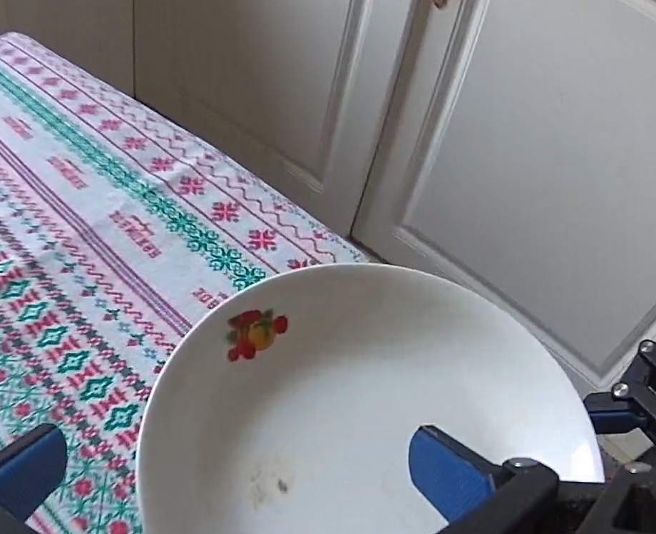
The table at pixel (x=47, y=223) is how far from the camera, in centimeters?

Roughly 25.8 centimeters from the viewpoint.

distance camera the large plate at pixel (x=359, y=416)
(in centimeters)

Close to 20.5 centimeters.

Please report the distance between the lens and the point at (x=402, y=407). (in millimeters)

That's 209 millimeters.

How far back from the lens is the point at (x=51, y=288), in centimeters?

I'd say 23.1 centimeters.

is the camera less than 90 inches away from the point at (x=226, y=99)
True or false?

true

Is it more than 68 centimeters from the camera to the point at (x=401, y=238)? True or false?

true

